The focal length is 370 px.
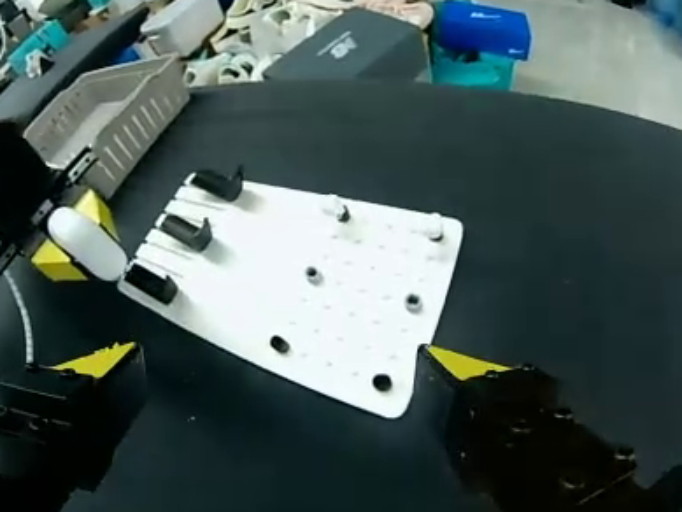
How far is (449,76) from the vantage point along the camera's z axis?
3.526 feet

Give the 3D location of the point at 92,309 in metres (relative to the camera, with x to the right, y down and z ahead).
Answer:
(-0.265, 0.066, 0.333)

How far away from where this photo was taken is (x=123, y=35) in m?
1.100

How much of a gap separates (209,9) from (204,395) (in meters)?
1.878

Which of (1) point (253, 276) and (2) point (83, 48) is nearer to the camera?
(1) point (253, 276)

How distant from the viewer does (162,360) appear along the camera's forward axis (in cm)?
28.8

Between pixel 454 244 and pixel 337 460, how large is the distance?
178mm

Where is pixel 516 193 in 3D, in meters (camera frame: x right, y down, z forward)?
(0.155, -0.049, 0.295)

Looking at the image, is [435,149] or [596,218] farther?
[435,149]

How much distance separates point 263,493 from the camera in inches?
8.60

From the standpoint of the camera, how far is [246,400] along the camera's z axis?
25.8cm

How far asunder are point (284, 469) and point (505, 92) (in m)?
0.418

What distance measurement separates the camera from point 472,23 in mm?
1013

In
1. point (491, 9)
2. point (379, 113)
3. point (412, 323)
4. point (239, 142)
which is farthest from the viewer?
point (491, 9)

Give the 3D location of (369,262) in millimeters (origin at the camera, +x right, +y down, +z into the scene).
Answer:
(22, 5, 287)

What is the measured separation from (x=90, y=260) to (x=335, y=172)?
0.242 meters

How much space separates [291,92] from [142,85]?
20.7 cm

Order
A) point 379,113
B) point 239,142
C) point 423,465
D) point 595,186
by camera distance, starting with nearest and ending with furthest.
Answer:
point 423,465
point 595,186
point 379,113
point 239,142

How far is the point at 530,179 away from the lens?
298 mm

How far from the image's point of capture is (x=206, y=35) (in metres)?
1.506

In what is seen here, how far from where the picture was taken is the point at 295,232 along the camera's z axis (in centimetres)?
31.7

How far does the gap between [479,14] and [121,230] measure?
4.189 ft

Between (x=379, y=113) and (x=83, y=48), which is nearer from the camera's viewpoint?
(x=379, y=113)
